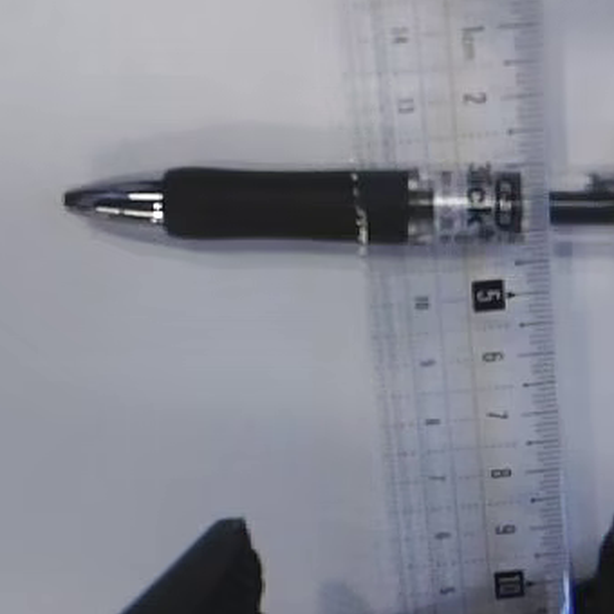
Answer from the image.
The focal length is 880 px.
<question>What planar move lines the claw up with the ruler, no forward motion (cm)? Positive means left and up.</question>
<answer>-0.4, 6.3</answer>
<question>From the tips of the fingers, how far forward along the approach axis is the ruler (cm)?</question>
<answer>4.2</answer>
